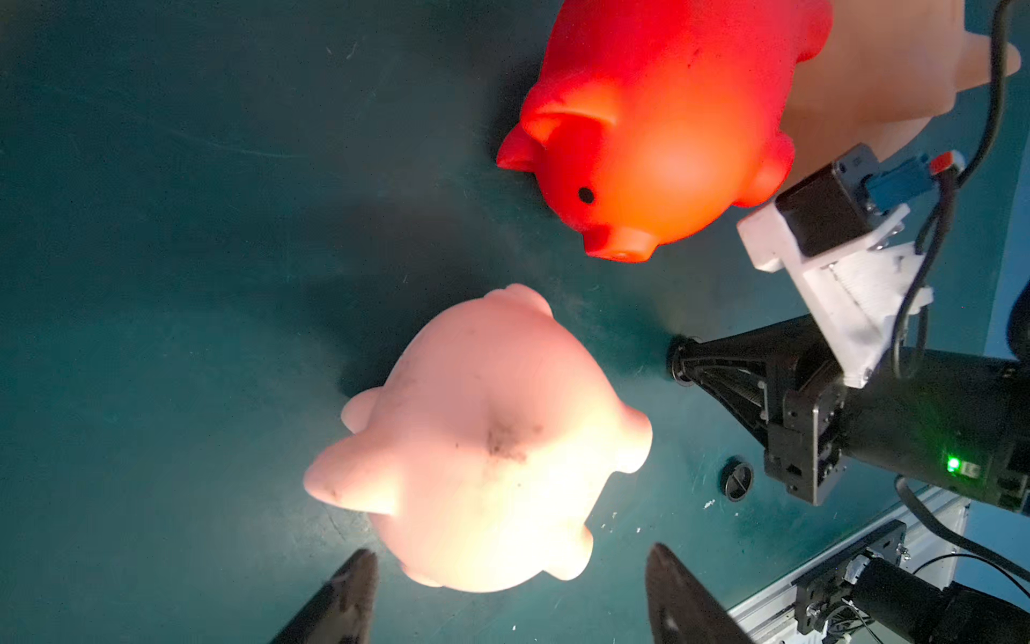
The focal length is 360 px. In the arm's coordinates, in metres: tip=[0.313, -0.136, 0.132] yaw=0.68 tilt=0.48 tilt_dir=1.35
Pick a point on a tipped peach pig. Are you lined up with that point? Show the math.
Tipped peach pig: at (490, 446)
Where the gripper would land: (490, 501)
Error right in the image ≈ 0.000 m
Error up in the image ≈ 0.016 m
Image right, in the arm's axes = (cos(yaw), sin(yaw)) = (cos(0.68), sin(0.68)) = (0.778, 0.629)
Image up, in the arm's axes = (-sin(yaw), cos(yaw)) = (-0.629, 0.778)
Move = error right × image right + error up × image up = 0.000 × (0.778, 0.629) + 0.016 × (-0.629, 0.778) = (-0.010, 0.012) m
New position = tip + move = (0.313, -0.136) + (-0.010, 0.012) = (0.303, -0.124) m
Distance to move = √((-0.010)² + 0.012²) = 0.016 m
Lined up (within 0.02 m)? 0.016 < 0.02, so yes
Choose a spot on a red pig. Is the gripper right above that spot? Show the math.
Red pig: at (657, 127)
Where the gripper would land: (490, 501)
Error right in the image ≈ 0.067 m
Error up in the image ≈ 0.110 m
Image right, in the arm's axes = (cos(yaw), sin(yaw)) = (cos(0.68), sin(0.68)) = (0.778, 0.629)
Image up, in the arm's axes = (-sin(yaw), cos(yaw)) = (-0.629, 0.778)
Move = error right × image right + error up × image up = 0.067 × (0.778, 0.629) + 0.110 × (-0.629, 0.778) = (-0.017, 0.128) m
New position = tip + move = (0.313, -0.136) + (-0.017, 0.128) = (0.296, -0.008) m
Distance to move = √((-0.017)² + 0.128²) = 0.129 m
Lined up (within 0.02 m)? 0.129 ≥ 0.02, so no
